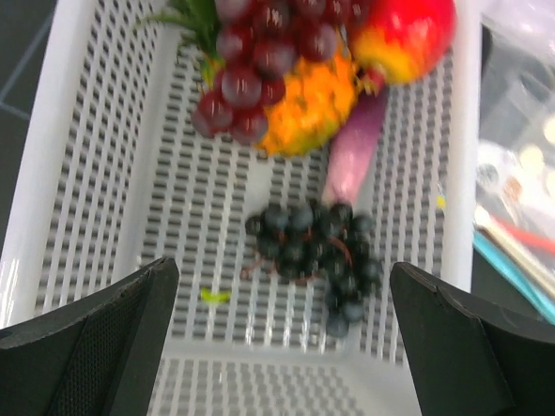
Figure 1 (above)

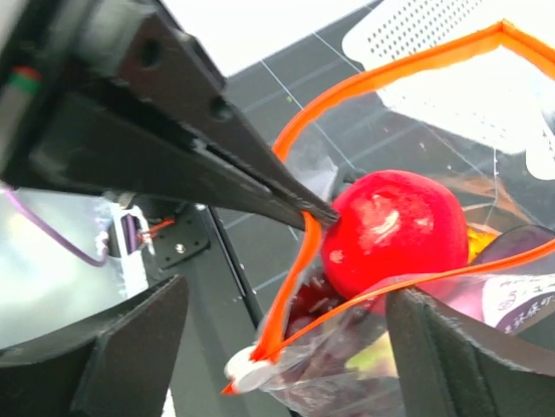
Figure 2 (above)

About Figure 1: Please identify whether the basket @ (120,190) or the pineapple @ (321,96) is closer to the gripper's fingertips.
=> The pineapple
